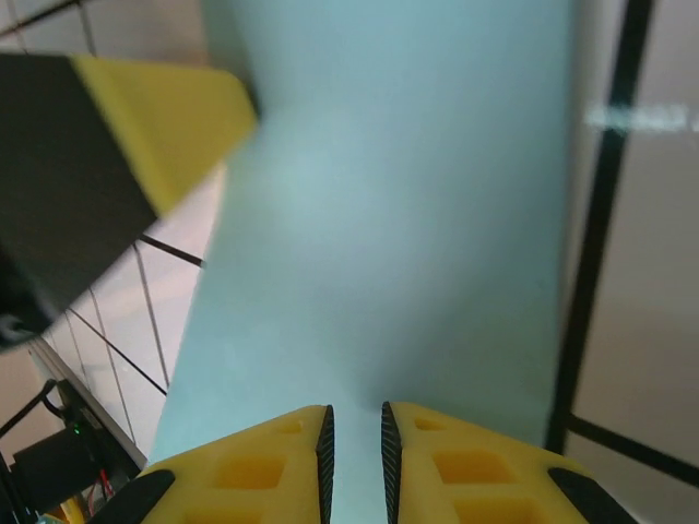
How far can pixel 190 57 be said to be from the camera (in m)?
0.13

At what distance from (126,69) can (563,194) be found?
8.8 cm

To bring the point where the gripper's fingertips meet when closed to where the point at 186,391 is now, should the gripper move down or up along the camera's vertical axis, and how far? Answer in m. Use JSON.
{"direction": "down", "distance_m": 0.032}

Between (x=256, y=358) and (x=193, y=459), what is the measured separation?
96mm

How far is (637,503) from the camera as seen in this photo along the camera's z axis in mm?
79

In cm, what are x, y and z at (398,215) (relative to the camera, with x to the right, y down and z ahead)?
(1.1, -1.1, 9.7)

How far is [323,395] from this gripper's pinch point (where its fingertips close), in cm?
4.8

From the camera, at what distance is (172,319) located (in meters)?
0.21

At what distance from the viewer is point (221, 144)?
0.11 metres

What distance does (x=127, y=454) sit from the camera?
38.1cm

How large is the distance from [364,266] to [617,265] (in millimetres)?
56

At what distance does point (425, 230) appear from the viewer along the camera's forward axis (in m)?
0.09

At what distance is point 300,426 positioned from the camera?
0.08m

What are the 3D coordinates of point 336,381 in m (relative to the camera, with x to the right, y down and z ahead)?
(-0.004, 0.035, 0.132)

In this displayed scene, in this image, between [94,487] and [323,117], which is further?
[94,487]

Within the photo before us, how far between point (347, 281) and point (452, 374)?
36 millimetres

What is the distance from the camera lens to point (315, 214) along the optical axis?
116 mm

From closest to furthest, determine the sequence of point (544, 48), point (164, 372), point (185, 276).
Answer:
point (544, 48) → point (185, 276) → point (164, 372)

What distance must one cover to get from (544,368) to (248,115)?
9.3 cm

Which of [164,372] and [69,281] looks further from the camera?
[164,372]

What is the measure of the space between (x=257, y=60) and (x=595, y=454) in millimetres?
120

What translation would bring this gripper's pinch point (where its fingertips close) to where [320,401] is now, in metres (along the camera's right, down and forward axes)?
(-0.011, 0.010, 0.049)

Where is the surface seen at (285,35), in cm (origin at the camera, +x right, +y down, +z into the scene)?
(-1.5, -5.6, 10.4)

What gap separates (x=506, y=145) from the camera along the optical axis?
0.08m

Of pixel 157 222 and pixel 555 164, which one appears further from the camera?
pixel 157 222

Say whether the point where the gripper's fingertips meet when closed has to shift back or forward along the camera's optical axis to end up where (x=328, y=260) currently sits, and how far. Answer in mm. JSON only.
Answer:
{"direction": "forward", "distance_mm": 25}

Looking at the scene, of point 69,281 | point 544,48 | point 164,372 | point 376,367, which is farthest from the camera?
point 164,372
